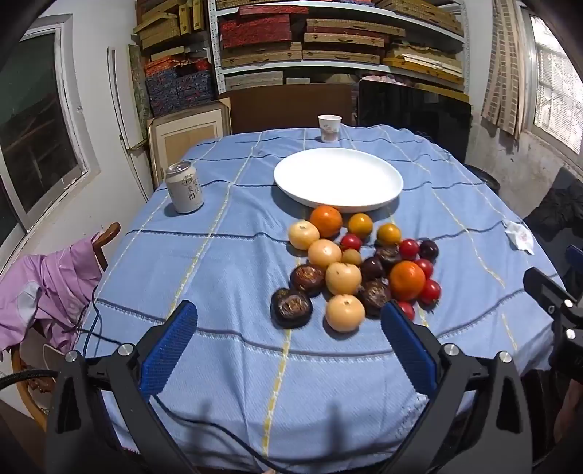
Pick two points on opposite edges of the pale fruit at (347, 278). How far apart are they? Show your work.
Real size: about 4.1 cm
Endpoints: (325, 278), (361, 278)
Apparent size = 361 - 325 = 36 px
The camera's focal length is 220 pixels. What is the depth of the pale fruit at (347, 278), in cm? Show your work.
Distance from the camera = focal length * real size / apparent size = 220 * 4.1 / 36 = 25.1 cm
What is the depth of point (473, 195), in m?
0.394
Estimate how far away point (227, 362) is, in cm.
19.5
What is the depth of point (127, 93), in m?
0.998
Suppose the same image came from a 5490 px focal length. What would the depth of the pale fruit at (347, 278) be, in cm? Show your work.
Distance from the camera = focal length * real size / apparent size = 5490 * 4.1 / 36 = 625.2 cm
